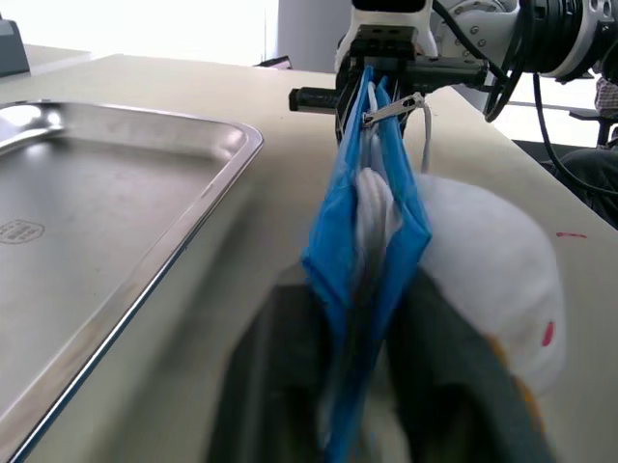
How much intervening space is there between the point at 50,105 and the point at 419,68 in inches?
11.45

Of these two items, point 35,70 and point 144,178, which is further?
point 35,70

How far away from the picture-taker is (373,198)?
8.2 centimetres

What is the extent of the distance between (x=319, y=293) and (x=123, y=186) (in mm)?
225

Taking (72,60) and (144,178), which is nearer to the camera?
(144,178)

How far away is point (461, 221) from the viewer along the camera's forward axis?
3.90 inches

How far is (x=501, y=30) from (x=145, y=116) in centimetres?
28.3

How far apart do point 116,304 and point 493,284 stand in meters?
0.119

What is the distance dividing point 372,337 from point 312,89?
209 mm

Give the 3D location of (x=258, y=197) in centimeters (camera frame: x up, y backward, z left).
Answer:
(2.1, -24.5, 3.3)

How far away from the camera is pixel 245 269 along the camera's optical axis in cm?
18.2

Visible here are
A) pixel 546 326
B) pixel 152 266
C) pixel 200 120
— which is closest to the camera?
pixel 546 326

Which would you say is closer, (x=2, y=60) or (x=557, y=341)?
(x=557, y=341)

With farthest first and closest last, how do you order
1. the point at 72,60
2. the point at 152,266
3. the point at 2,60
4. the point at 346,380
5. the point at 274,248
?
the point at 72,60, the point at 2,60, the point at 274,248, the point at 152,266, the point at 346,380

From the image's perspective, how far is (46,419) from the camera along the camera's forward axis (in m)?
0.096

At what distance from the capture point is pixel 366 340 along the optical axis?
7.6cm

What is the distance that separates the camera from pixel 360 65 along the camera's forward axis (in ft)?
0.735

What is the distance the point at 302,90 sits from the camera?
250 mm

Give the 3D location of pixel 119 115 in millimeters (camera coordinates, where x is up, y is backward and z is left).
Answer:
(94, -310, 157)

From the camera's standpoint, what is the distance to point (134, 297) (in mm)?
133

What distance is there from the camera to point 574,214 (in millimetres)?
261

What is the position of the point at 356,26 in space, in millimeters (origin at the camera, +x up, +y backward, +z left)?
(124, -231, -29)

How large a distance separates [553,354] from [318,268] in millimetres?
78
